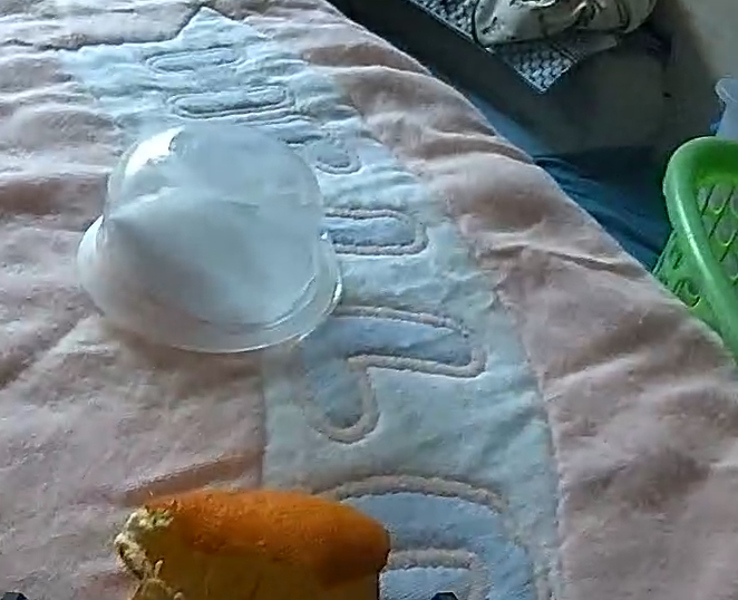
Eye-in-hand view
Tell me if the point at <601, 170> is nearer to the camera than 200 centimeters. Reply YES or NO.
YES
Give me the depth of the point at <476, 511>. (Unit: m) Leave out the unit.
0.145
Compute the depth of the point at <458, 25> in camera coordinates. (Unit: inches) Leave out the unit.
38.7
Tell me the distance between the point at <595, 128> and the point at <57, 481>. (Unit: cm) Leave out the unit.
93.9
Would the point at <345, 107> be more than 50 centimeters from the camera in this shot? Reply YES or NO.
NO
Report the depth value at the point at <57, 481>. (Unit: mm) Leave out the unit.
125
